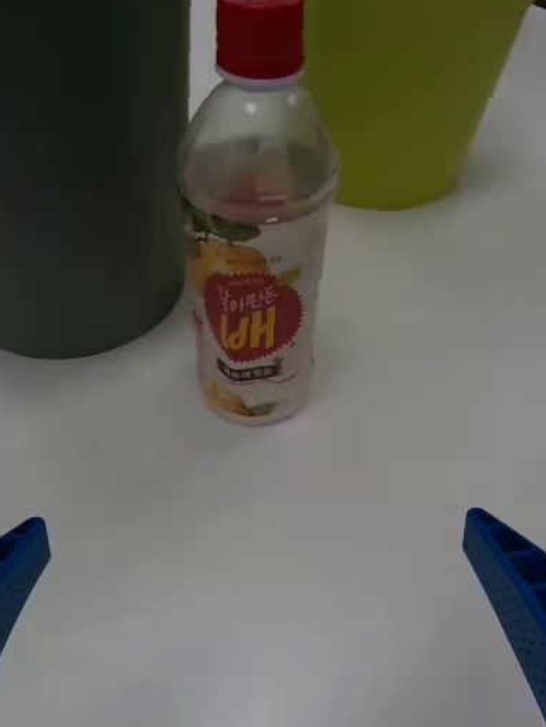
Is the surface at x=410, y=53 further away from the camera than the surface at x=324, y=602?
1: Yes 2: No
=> 1
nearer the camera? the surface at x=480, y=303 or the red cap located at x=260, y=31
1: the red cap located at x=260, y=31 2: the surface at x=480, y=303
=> 1
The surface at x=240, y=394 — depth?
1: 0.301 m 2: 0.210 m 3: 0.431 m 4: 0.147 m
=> 1
